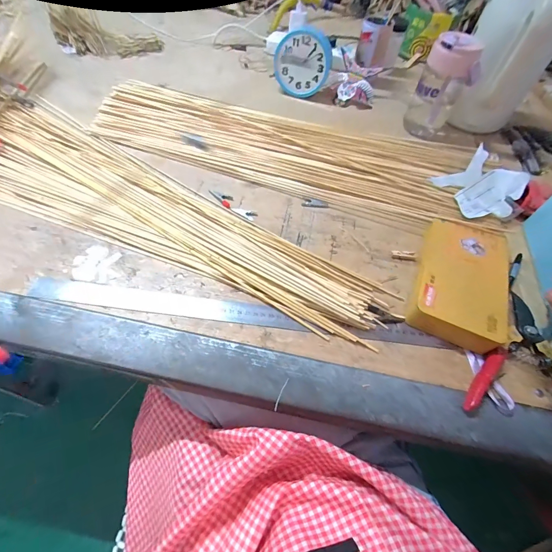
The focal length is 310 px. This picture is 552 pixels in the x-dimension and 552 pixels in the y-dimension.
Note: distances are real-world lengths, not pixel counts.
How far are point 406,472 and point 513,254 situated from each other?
1.150ft

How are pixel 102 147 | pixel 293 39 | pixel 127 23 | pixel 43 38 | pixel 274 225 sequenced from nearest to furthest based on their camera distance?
pixel 274 225
pixel 102 147
pixel 293 39
pixel 43 38
pixel 127 23

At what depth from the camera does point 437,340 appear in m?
0.38

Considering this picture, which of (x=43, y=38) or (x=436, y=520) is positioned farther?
(x=43, y=38)

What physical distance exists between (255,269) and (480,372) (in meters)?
0.30

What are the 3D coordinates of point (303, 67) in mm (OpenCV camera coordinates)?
(57, -439, 652)

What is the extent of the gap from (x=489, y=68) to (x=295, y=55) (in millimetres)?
364

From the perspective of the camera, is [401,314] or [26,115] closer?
[401,314]

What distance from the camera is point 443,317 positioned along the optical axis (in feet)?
1.18

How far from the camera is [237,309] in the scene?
39.3 centimetres

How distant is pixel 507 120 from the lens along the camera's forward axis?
2.129 ft

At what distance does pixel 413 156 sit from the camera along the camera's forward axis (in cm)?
54.5

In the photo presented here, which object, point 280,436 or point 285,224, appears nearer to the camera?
point 280,436

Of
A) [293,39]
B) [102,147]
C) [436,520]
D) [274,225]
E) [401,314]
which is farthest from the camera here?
[293,39]

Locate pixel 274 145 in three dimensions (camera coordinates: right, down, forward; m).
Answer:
(-0.002, -0.229, 0.545)

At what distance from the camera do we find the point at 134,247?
1.413 ft

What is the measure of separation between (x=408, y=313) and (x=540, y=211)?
29.3cm

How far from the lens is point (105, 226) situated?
0.44m

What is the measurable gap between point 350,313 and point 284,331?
0.08 metres

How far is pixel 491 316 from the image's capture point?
14.50 inches

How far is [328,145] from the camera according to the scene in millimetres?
545

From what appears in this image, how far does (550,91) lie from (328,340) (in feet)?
2.81

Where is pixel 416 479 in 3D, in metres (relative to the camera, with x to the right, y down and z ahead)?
(0.186, 0.268, 0.409)
